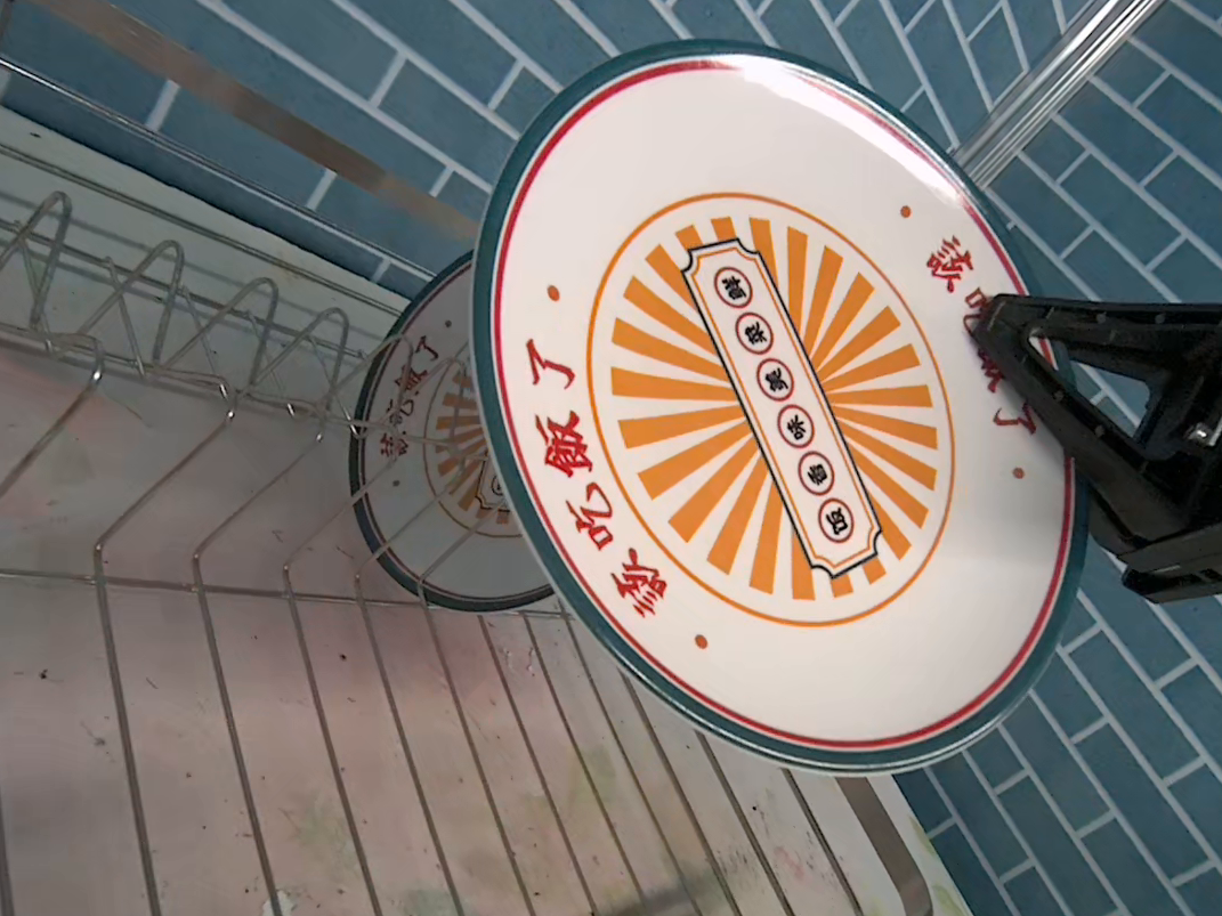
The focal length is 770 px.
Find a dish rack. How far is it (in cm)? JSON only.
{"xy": [268, 779], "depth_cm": 27.6}
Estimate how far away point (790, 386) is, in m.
0.200
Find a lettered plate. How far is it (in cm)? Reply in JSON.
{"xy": [793, 494], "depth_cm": 19.4}
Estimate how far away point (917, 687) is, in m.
0.192
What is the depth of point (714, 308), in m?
0.192
